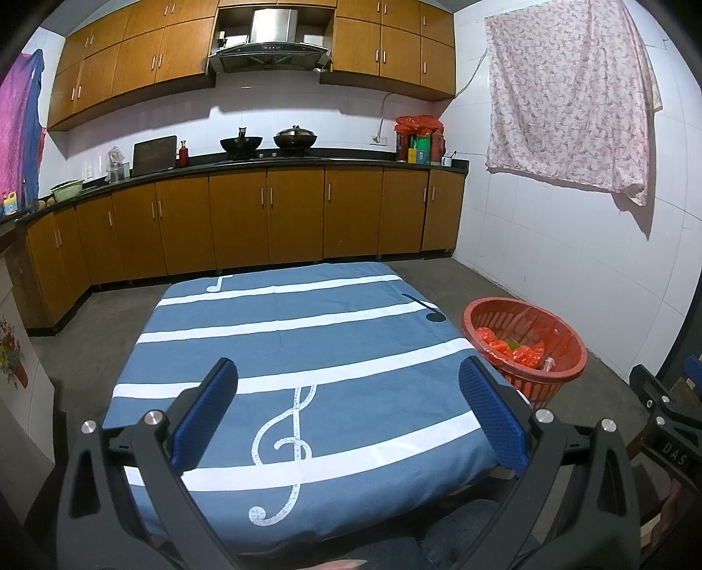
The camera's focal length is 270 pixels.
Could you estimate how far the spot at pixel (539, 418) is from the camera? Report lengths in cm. 6.0 centimetres from the camera.
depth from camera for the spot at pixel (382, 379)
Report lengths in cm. Roughly 32.7 centimetres from the viewpoint.
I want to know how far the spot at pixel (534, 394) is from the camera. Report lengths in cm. About 34.2 centimetres.
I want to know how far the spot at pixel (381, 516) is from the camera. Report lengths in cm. Somewhere near 17.9 centimetres.
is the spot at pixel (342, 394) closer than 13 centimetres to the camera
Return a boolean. False
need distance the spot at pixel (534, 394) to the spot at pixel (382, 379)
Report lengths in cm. They're about 27.1 centimetres apart.
